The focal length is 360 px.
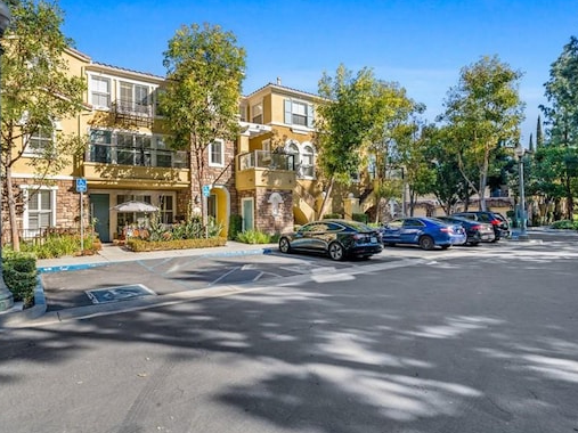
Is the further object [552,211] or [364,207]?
[552,211]

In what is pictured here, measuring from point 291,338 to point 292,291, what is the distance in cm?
315

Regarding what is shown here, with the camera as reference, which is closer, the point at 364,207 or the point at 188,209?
the point at 188,209

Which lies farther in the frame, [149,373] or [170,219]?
[170,219]

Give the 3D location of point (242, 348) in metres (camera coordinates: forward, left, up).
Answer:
(4.67, 0.62, -1.72)

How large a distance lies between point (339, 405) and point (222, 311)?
3453mm

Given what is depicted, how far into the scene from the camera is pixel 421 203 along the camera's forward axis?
1888 inches

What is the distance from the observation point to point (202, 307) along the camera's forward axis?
6689 millimetres

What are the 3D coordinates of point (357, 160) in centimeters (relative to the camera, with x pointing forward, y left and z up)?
(2051, -384, 323)

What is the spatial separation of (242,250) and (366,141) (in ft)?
35.2

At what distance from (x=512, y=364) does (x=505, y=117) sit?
24.8 metres

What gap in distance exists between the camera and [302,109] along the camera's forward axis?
23.5 metres

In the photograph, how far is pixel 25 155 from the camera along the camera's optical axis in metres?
14.5

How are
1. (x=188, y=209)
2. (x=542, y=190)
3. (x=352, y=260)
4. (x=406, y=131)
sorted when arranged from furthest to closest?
(x=542, y=190)
(x=406, y=131)
(x=188, y=209)
(x=352, y=260)

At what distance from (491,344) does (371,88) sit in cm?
1836

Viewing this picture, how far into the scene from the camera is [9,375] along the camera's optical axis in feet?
12.3

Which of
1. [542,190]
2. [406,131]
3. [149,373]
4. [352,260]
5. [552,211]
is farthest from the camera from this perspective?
[552,211]

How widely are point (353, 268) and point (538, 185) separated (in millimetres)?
33760

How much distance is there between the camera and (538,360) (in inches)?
176

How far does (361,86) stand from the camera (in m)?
20.1

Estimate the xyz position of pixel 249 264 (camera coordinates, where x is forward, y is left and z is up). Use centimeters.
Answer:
(1200, 137, -162)

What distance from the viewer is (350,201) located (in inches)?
987

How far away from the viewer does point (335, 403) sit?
3360mm
